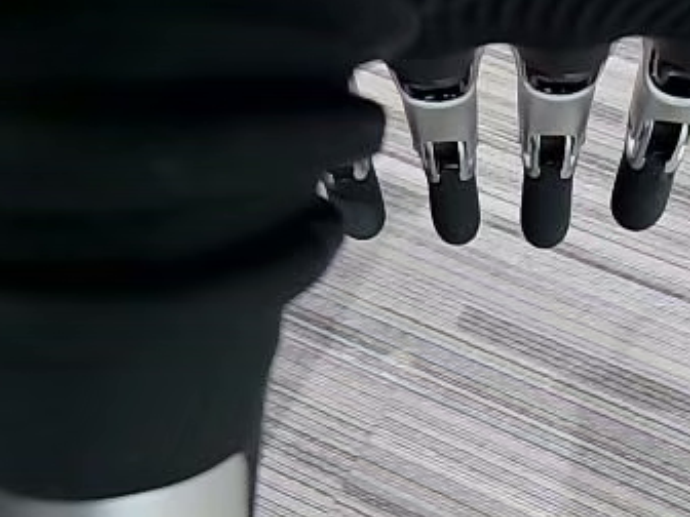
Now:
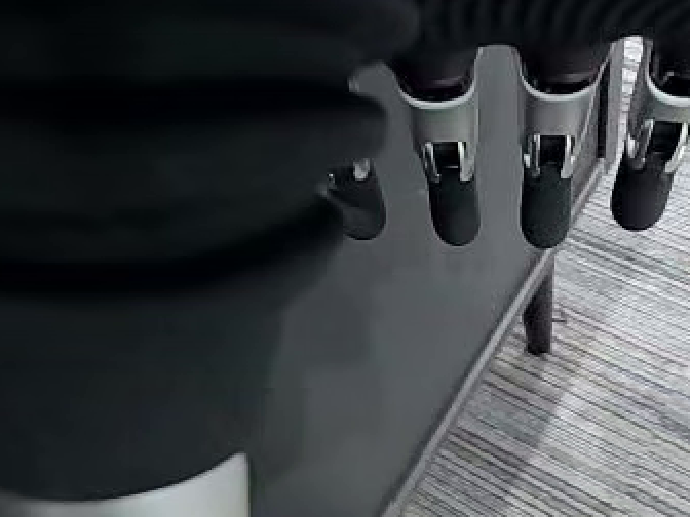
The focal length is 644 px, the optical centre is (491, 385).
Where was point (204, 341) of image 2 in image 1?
on the gripper
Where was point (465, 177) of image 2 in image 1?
on the gripper
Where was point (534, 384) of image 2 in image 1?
hidden
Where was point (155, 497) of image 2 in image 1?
on the gripper
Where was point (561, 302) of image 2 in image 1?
hidden
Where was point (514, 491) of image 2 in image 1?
out of view
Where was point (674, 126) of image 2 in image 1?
on the gripper
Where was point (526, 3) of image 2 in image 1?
on the gripper
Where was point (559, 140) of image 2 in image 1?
on the gripper
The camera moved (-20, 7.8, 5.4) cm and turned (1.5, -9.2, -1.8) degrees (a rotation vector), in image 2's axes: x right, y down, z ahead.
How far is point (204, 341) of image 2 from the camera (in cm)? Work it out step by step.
In image 1: it moves with the camera, so can't triangulate
Estimated depth ≈ 6.2 cm
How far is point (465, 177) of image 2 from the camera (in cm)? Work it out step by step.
In image 1: it moves with the camera, so can't triangulate
Estimated depth ≈ 16.7 cm
